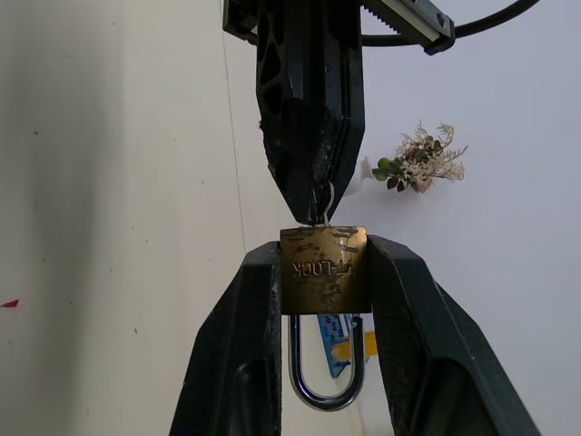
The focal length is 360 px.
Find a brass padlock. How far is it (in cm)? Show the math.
Location: (323, 258)
Edge pixels: (324, 227), (326, 313)
Size in the image = sqrt((326 - 324)**2 + (313 - 227)**2) = 86 px
Real size ~ 2.3 cm
Depth = focal length * real size / size in the image = 360 * 2.3 / 86 = 9.6 cm
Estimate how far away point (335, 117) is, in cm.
10.3
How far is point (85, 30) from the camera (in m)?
0.23
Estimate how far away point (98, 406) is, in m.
0.16
